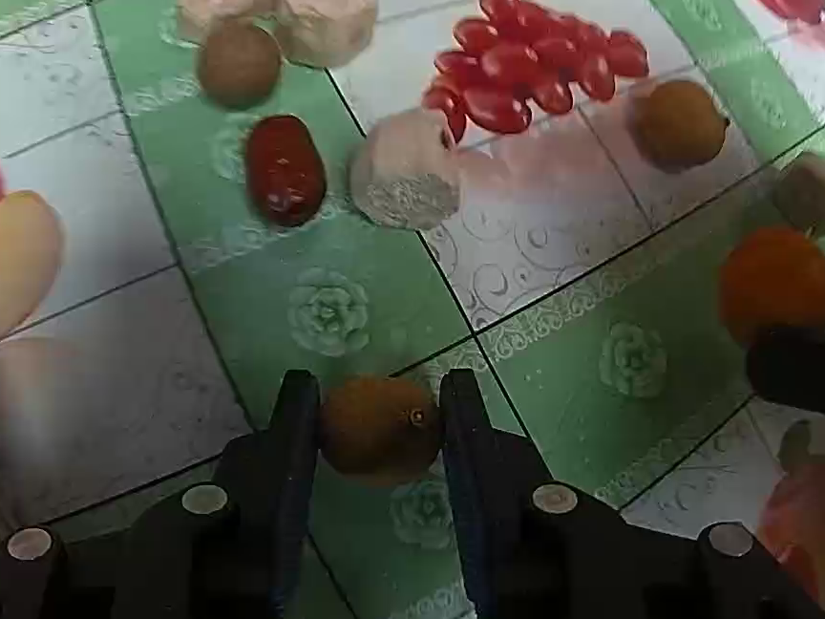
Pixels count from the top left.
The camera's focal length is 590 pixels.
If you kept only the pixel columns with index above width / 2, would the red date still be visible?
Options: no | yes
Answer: no
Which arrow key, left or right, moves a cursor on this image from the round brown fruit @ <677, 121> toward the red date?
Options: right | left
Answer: left
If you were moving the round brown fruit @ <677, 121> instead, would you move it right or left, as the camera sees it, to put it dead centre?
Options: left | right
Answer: left
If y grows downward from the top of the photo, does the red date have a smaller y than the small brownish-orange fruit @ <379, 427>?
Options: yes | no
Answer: yes
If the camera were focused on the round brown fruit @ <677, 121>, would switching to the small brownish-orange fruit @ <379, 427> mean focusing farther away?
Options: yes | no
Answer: no
